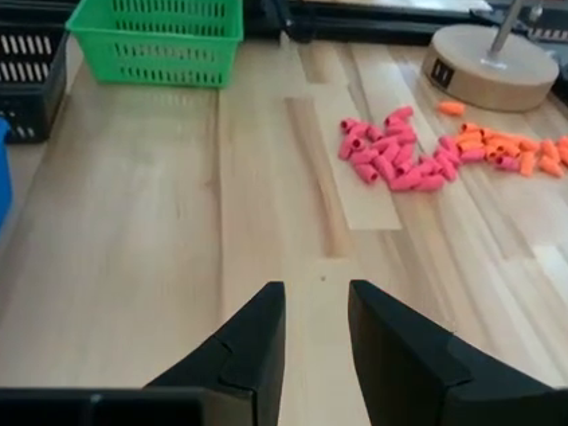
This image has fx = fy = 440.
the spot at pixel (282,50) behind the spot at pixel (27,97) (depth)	19.5 cm.
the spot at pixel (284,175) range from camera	35.5 cm.
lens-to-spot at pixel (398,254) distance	30.9 cm.
